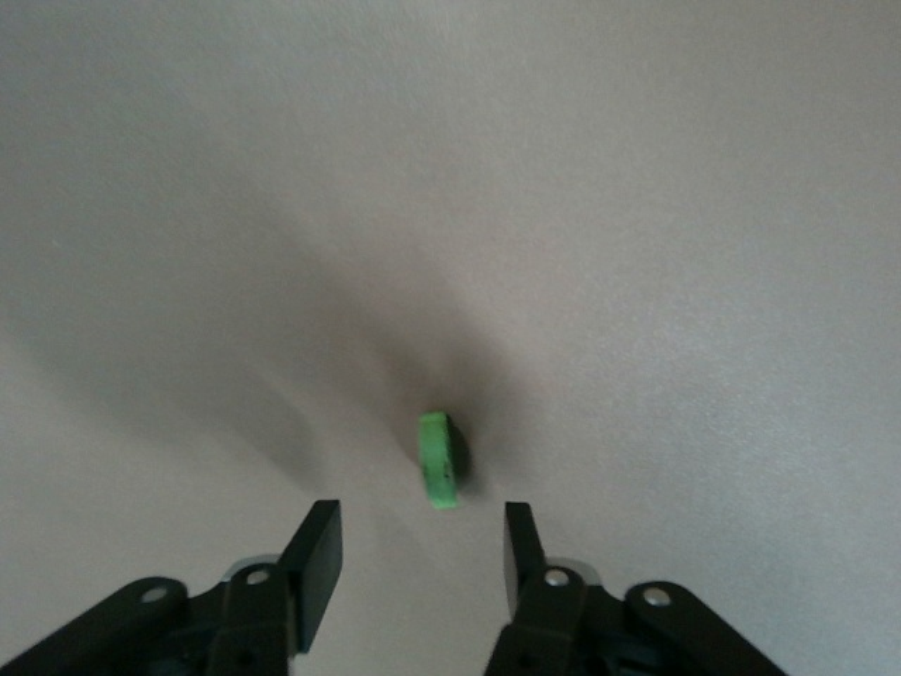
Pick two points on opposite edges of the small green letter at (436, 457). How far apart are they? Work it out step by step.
Physical span ≈ 3.0 cm
Edges: (432, 411), (441, 508)
Span in the image = √((441 − 432)² + (508 − 411)²) = 97 px
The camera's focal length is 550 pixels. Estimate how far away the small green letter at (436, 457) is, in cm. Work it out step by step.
Depth = focal length × physical span / span in the image = 550 × 3.0 / 97 = 17.0 cm
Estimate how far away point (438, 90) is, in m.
0.152
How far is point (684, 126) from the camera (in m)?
0.152
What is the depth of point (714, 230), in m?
0.158
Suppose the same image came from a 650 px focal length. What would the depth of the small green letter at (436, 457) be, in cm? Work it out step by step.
Depth = focal length × physical span / span in the image = 650 × 3.0 / 97 = 20.1 cm
